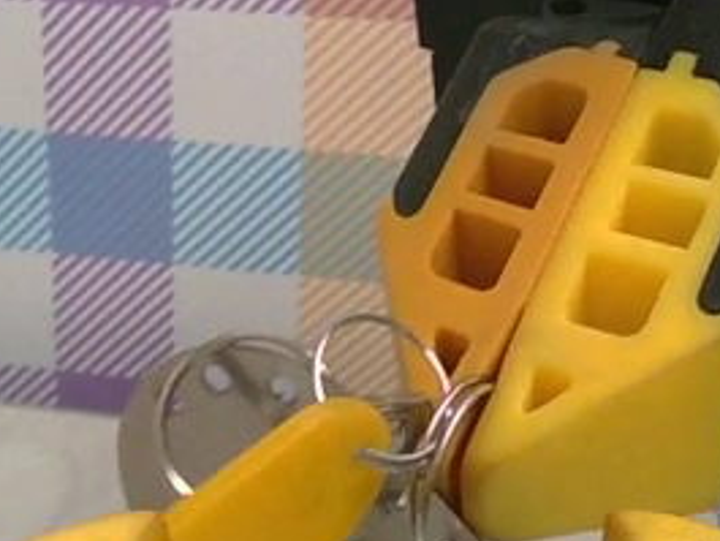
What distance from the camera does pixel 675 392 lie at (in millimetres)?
126

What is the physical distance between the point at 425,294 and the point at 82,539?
0.062 meters

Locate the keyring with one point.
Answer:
(422,433)

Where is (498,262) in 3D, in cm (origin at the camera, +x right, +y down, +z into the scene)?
(1.8, -0.1, 14.3)

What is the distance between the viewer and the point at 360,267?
72.1 centimetres

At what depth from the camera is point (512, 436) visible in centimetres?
12.4

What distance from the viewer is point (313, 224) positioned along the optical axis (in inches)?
28.19

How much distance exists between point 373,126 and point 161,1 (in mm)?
159

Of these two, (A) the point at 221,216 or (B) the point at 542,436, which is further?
(A) the point at 221,216

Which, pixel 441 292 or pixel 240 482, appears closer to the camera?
pixel 240 482

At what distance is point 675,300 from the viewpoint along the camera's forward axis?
127mm

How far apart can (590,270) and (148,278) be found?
25.16 inches

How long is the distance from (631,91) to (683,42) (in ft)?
0.035

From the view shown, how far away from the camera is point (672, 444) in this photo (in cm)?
13.1

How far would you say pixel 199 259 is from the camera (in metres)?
0.737

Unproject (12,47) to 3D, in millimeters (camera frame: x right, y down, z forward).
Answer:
(-232, -149, 704)

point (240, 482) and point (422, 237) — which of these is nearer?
point (240, 482)

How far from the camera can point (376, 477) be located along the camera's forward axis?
124 mm
